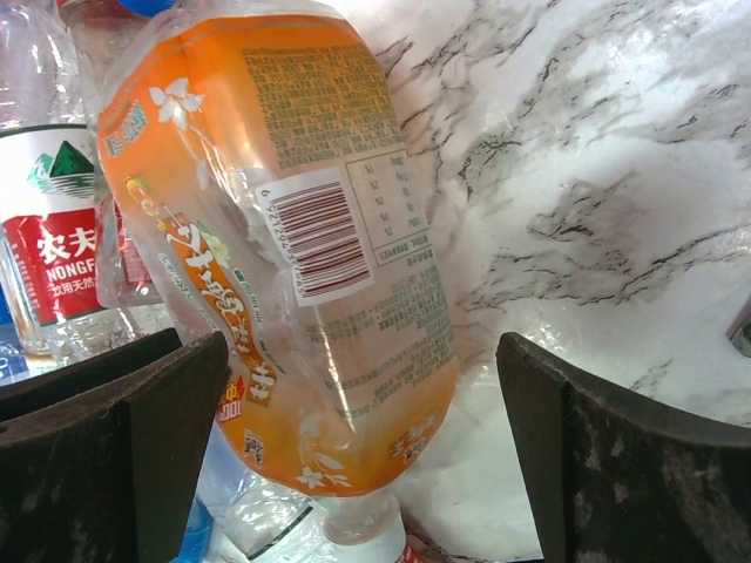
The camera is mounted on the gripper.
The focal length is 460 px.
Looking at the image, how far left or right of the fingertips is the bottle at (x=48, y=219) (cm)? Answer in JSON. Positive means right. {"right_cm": -15.4}
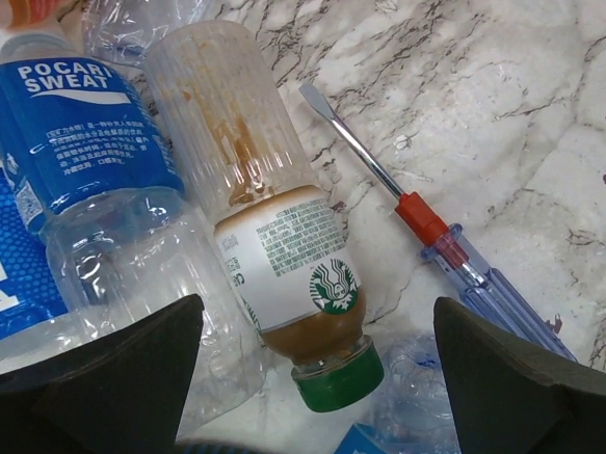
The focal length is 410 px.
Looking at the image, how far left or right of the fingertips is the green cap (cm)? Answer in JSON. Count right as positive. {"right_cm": 0.7}
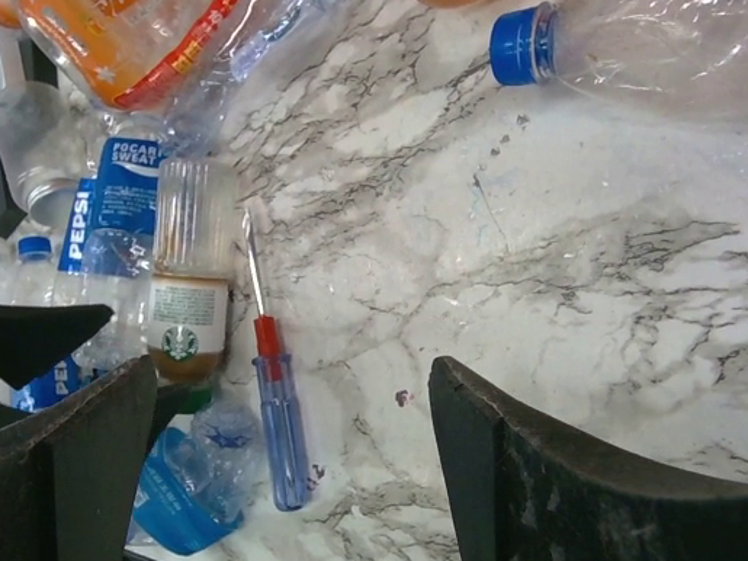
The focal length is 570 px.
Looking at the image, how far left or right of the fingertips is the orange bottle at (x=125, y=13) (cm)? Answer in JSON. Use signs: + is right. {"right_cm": -11.6}
